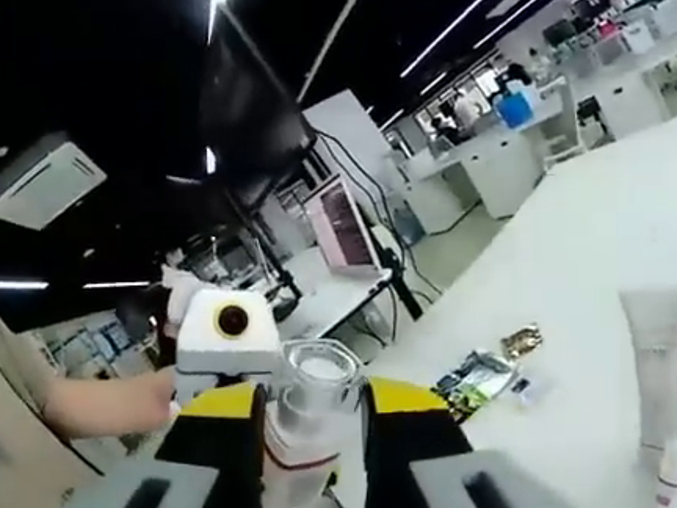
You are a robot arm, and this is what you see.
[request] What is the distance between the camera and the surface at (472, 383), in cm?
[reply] Approximately 42.7 cm.
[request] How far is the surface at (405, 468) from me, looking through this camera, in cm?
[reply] Depth: 6.5 cm.
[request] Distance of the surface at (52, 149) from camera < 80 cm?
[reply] No
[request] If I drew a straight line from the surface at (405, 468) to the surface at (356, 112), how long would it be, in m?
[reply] 4.980 m
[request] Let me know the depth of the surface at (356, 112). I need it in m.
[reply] Roughly 4.556 m.
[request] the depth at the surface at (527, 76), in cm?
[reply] Roughly 371.2 cm from the viewpoint.
